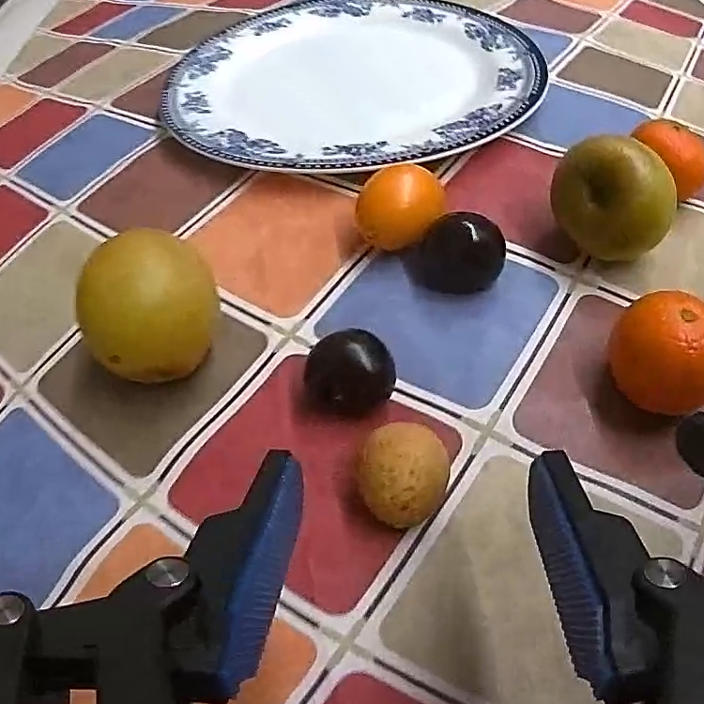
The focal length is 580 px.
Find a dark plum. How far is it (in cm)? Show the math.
Pixel: (351, 368)
Edges: (304, 372), (395, 372)
Size in the image = 395 − 304 = 91 px
Physical size ≈ 2.7 cm
Depth = focal length × physical size ÷ size in the image = 580 × 2.7 ÷ 91 = 17.2 cm
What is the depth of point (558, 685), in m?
0.127
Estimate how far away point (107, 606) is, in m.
0.068
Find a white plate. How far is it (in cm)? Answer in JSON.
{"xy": [356, 80], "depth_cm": 31.1}
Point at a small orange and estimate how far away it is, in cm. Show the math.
Pixel: (403, 198)
Edges: (369, 179), (425, 231)
Size in the image = √((425 − 369)² + (231 − 179)²) = 76 px
Physical size ≈ 2.9 cm
Depth = focal length × physical size ÷ size in the image = 580 × 2.9 ÷ 76 = 22.1 cm
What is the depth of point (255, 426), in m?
0.177
